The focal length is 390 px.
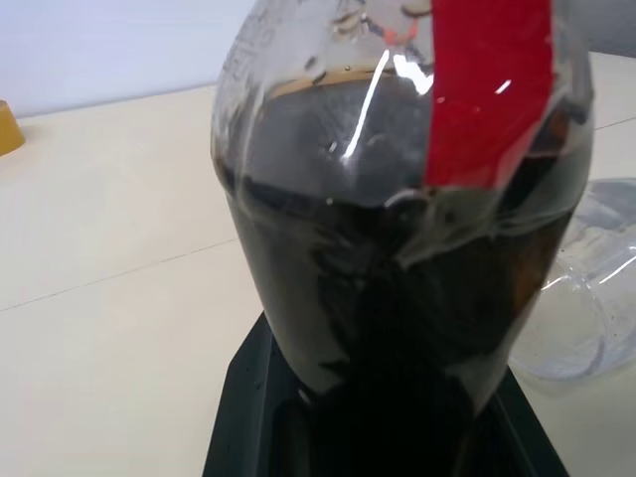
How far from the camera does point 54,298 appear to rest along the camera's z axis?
0.762ft

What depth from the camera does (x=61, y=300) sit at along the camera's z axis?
230 mm

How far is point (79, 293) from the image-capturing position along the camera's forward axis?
0.767 ft

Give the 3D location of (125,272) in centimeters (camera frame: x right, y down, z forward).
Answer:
(-12.3, 2.1, 24.7)

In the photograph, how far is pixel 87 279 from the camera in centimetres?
24.4

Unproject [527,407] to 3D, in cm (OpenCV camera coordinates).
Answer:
(3.7, 3.0, 6.9)

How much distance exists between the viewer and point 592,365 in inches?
6.87

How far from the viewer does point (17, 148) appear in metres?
0.446

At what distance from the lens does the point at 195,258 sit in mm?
254

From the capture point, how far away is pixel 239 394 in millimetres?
63
